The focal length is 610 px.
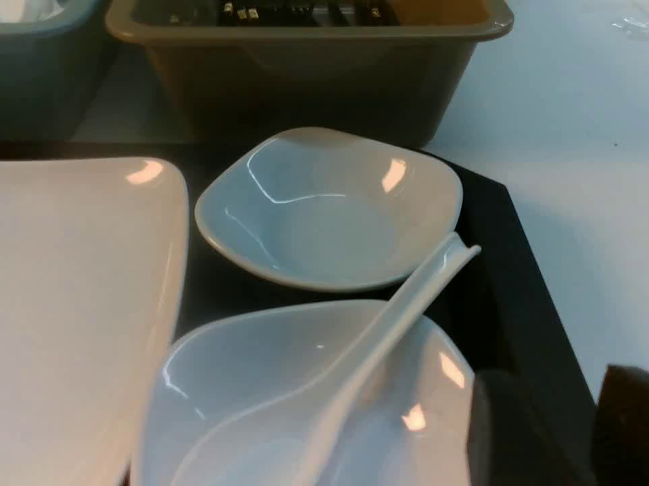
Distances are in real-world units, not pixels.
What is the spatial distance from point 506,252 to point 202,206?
0.152m

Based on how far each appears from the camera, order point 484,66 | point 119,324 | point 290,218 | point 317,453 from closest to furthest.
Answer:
point 317,453
point 119,324
point 290,218
point 484,66

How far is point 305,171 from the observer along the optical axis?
0.349 m

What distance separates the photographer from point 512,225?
299 mm

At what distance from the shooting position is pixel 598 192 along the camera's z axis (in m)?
0.369

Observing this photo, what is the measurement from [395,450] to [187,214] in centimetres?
16.2

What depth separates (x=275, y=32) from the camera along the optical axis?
326 millimetres

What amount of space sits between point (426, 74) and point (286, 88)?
8.1 cm

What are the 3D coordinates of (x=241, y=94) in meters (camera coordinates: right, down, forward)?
(-0.048, -0.086, 0.358)

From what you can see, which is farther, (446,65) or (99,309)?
(446,65)

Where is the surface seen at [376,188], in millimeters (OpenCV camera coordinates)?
(28, -30, 332)

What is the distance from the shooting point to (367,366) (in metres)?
0.240

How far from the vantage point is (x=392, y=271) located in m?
0.286

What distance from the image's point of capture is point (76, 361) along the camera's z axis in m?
0.260

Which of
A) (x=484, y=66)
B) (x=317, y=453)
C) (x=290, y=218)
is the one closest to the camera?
(x=317, y=453)

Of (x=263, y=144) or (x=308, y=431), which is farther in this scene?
(x=263, y=144)

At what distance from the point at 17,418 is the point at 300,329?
4.52 inches

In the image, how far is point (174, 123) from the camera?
0.421 metres

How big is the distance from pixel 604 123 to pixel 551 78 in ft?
0.226

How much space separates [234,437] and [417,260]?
113mm

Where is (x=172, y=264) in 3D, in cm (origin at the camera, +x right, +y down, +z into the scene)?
(-7.3, 1.0, 29.4)

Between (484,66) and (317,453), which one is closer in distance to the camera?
(317,453)

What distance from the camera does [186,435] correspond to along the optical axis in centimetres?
23.0
